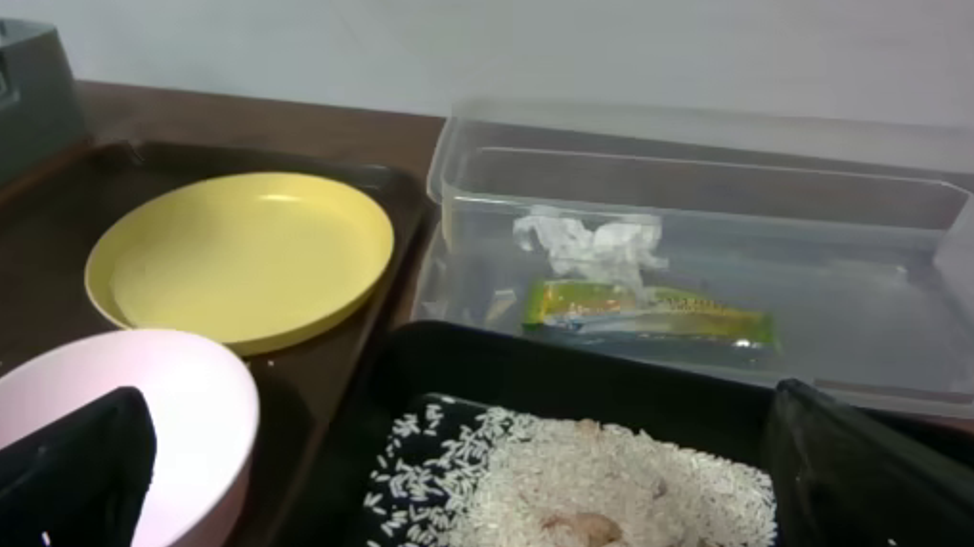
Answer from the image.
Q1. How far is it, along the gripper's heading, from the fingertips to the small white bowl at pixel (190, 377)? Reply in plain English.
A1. 5.7 inches or so.

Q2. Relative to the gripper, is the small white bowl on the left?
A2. yes

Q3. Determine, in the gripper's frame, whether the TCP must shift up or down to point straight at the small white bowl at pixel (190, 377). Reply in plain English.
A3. Shift down.

